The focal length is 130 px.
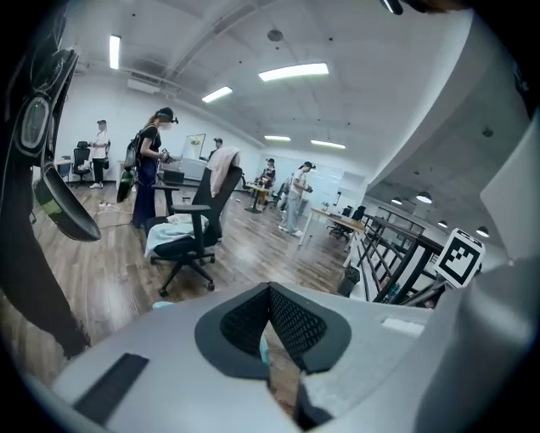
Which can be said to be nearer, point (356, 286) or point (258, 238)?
point (356, 286)

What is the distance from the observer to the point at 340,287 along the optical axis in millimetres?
1362

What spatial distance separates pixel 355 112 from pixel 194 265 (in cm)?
495.5

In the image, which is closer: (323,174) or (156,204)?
(156,204)

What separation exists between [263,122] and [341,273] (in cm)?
642.5

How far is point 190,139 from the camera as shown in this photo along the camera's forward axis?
1.524 metres

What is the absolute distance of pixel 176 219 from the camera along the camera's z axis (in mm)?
886

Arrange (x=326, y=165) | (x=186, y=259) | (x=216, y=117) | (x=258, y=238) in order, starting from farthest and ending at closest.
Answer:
(x=326, y=165) → (x=216, y=117) → (x=258, y=238) → (x=186, y=259)

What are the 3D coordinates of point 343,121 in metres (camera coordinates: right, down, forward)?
(2.424, -3.141, 3.318)

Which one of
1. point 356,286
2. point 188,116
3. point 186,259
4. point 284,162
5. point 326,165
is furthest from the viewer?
point 284,162

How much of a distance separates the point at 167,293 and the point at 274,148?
6832 mm

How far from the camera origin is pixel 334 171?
192.00 inches

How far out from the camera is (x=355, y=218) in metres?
3.148

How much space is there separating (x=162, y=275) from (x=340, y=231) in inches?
176.25

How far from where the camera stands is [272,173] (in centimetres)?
384.1

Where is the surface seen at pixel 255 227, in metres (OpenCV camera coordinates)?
(-0.293, 0.231, 2.652)

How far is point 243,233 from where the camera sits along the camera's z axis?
222.2 cm

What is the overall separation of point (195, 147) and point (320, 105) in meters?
3.790

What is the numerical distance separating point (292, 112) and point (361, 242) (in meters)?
4.707

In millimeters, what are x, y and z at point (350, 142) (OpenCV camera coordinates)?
(3291, -3034, 4337)

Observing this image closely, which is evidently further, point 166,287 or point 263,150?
point 263,150

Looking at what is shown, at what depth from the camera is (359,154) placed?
4.205 m

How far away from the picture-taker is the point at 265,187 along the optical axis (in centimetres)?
386.5
